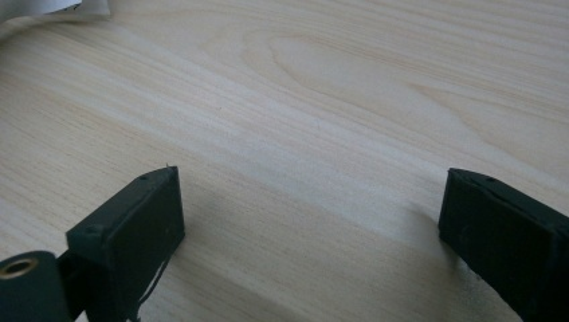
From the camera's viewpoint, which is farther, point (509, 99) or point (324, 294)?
point (509, 99)

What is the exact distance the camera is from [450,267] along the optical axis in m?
0.093

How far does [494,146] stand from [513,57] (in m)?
0.056

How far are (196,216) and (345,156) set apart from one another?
0.059m

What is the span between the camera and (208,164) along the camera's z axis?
0.111 metres

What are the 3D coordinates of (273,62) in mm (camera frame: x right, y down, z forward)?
(-5, -46, 137)

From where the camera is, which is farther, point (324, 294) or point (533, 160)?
point (533, 160)

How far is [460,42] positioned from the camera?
14.3 centimetres

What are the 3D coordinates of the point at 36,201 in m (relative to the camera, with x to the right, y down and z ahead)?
(-0.089, 0.015, 0.104)

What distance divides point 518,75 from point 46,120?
20.8cm

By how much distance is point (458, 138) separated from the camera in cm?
11.6

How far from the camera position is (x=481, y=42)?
14.3cm

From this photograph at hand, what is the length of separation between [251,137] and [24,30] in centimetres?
13.6

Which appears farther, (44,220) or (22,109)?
(22,109)

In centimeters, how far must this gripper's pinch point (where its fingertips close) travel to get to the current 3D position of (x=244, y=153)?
2.6

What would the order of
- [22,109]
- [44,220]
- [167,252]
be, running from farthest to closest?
1. [22,109]
2. [44,220]
3. [167,252]

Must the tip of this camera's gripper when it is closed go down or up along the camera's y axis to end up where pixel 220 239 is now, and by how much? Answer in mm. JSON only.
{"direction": "down", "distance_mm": 20}

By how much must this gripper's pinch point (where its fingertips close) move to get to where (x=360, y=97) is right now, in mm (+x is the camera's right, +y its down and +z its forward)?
(24, -34, 14)

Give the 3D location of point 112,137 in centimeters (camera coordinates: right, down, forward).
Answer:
(-6.9, -0.9, 11.7)

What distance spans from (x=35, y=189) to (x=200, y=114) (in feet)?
0.216

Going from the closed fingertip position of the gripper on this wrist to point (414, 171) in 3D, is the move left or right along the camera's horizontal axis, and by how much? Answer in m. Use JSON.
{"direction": "right", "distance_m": 0.040}

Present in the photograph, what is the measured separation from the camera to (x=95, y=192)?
0.347ft

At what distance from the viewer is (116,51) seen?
0.462ft

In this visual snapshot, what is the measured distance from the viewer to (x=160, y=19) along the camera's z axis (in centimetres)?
15.2

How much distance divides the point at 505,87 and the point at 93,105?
7.13 inches

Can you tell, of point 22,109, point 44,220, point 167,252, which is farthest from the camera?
point 22,109

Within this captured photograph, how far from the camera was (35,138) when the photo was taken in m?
0.117
